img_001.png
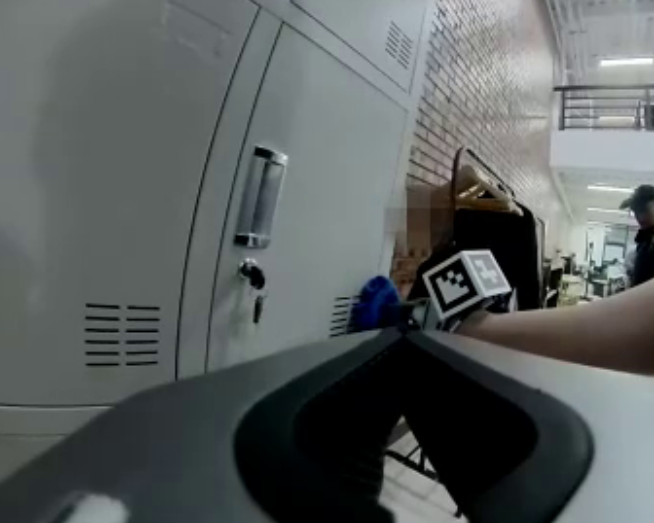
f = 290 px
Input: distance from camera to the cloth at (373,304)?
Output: roughly 44.8 centimetres
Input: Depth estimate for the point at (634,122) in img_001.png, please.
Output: roughly 258.5 centimetres
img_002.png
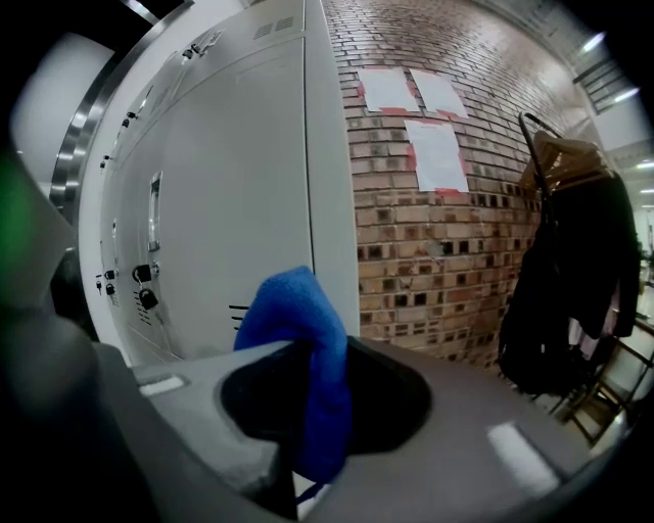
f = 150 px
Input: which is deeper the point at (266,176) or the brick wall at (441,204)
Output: the brick wall at (441,204)
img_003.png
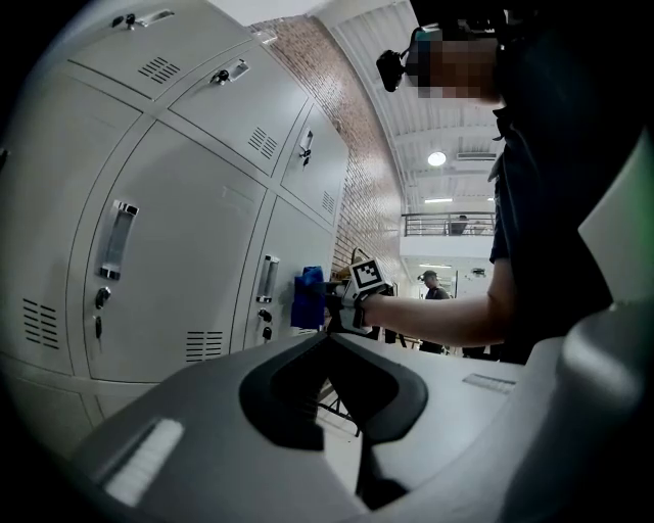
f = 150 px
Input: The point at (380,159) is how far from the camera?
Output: roughly 283.1 centimetres
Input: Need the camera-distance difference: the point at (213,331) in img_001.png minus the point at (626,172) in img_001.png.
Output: roughly -225.8 centimetres
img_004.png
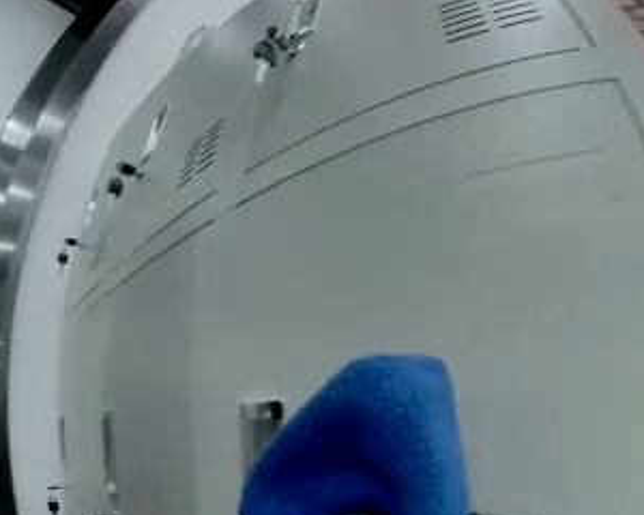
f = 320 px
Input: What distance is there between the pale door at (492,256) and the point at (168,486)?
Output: roughly 30.2 centimetres
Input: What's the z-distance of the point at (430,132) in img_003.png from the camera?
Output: roughly 294.7 centimetres
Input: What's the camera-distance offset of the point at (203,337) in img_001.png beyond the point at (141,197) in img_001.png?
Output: roughly 7.0 centimetres
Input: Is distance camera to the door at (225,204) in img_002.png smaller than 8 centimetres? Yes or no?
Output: no
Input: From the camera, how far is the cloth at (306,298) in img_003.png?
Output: roughly 38.0 centimetres
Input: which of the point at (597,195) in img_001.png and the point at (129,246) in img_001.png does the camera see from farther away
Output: the point at (597,195) in img_001.png
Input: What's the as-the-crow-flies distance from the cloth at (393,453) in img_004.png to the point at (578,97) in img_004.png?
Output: roughly 18.9 centimetres
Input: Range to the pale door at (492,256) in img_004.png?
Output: roughly 13.1 centimetres
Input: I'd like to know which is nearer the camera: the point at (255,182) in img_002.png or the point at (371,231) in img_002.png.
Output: the point at (255,182) in img_002.png
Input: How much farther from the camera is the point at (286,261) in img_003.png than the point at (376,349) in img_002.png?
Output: 30.8 centimetres
